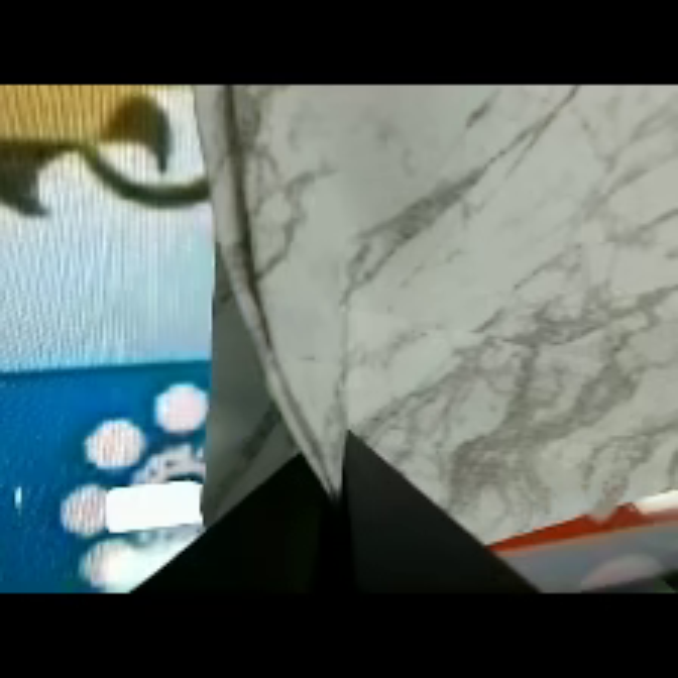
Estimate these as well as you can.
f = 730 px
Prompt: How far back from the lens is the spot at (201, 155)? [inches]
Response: 6.7

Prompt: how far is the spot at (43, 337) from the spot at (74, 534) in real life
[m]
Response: 0.052

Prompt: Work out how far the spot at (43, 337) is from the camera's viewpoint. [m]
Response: 0.169

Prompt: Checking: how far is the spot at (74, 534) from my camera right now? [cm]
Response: 18.4

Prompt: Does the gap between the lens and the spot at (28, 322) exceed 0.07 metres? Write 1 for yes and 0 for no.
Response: 1

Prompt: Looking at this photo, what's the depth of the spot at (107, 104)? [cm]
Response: 15.9

